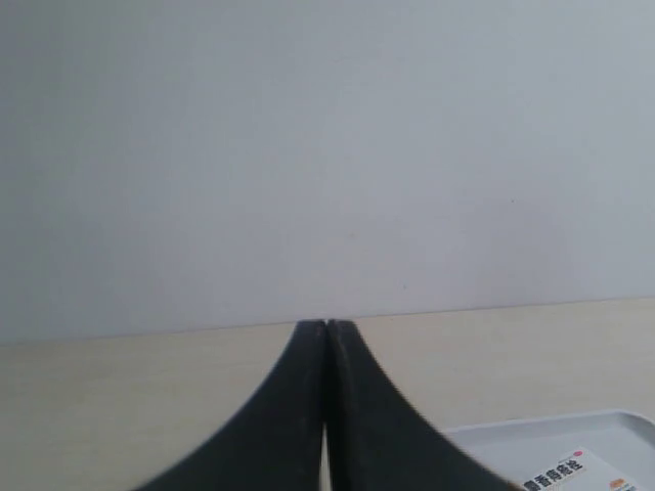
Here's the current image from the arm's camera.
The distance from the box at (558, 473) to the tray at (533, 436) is 54 millimeters.
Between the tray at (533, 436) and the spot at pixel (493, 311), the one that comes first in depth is the tray at (533, 436).
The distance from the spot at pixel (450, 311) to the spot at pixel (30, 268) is 565 millimeters.
